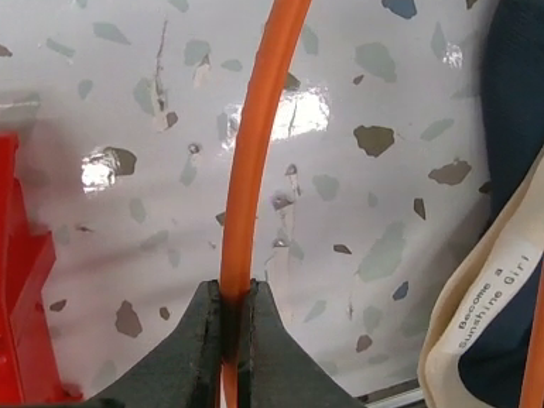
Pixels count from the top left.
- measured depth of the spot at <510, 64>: 9.4in
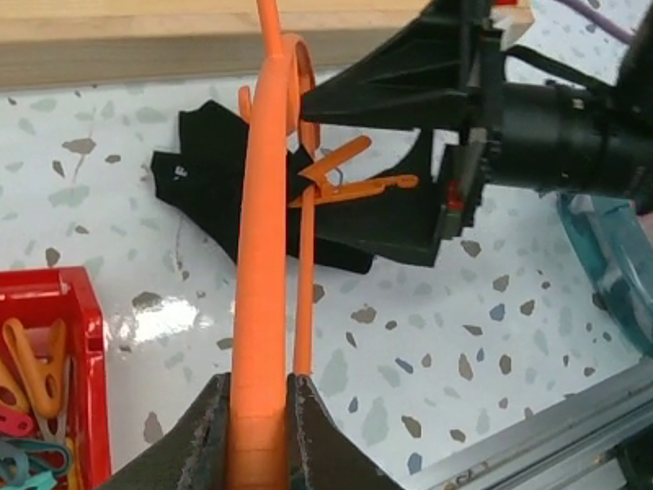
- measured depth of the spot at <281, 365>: 4.7in
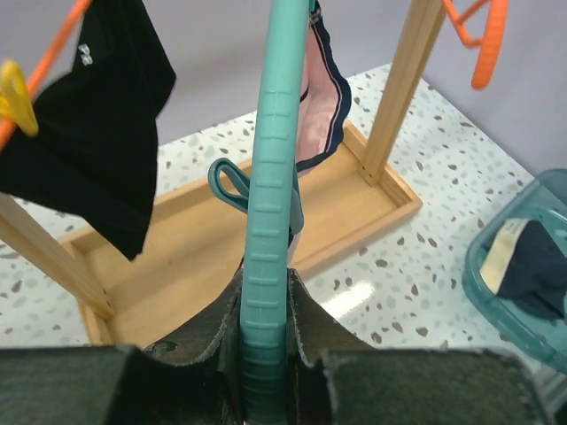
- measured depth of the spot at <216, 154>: 27.8in
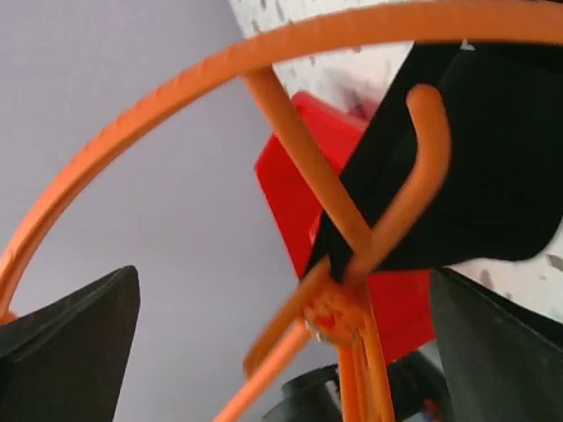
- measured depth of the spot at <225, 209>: 27.5in
